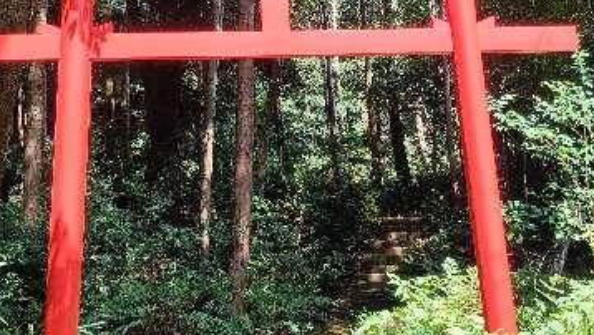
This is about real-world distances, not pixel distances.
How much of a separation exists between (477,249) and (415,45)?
1536 millimetres

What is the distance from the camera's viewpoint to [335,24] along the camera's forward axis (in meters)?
26.2

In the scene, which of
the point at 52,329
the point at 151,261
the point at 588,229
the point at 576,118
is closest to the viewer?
the point at 52,329

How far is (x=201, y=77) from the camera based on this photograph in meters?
16.6

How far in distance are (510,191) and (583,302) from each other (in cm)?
1044

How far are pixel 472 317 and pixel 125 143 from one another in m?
11.0

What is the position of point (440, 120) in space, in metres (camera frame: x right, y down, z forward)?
(3.85, -1.27, 20.52)

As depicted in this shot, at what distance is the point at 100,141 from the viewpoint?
1618 cm

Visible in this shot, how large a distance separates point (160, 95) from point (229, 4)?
8.25 ft

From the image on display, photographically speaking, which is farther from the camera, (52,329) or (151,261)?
(151,261)

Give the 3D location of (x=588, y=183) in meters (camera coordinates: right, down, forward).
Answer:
(3.05, 0.17, 7.96)

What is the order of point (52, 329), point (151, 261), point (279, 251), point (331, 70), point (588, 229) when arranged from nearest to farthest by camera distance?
point (52, 329) → point (588, 229) → point (151, 261) → point (279, 251) → point (331, 70)

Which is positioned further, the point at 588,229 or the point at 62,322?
the point at 588,229

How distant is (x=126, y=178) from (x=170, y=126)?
1.68m

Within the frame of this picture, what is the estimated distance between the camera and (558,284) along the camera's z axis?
8012 mm

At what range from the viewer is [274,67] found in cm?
1731

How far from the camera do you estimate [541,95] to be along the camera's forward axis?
1214cm

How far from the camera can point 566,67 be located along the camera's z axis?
37.9ft

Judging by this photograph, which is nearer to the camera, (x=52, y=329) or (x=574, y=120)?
(x=52, y=329)

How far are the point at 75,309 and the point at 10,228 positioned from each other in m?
3.77

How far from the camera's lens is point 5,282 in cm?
665

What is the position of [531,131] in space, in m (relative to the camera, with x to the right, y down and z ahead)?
(2.38, -0.36, 7.72)

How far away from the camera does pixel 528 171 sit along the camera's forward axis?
15197 mm
